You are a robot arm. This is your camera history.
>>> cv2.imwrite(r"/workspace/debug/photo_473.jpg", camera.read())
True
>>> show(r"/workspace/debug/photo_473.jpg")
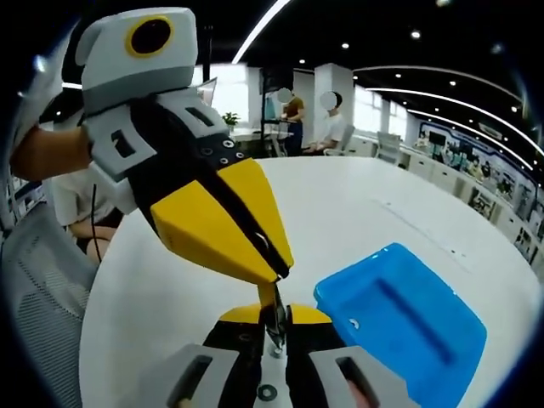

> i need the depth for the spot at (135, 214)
307 mm
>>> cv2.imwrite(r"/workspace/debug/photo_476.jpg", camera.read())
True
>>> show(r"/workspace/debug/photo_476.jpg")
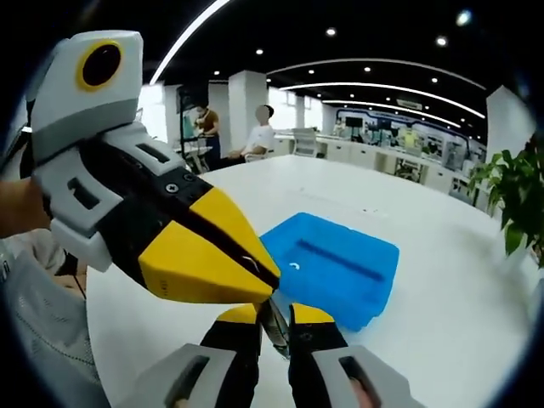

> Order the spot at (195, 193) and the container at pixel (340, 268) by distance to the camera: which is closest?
the spot at (195, 193)
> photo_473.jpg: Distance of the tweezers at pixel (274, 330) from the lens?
86 mm
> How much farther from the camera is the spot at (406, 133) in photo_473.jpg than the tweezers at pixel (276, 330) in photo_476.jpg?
4118 mm
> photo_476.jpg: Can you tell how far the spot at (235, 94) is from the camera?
3332 mm
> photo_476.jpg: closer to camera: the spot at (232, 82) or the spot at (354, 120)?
the spot at (232, 82)
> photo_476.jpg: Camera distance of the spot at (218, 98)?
3673 mm
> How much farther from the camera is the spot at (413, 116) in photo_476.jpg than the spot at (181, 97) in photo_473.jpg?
3241 mm
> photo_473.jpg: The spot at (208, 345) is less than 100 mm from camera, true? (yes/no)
yes
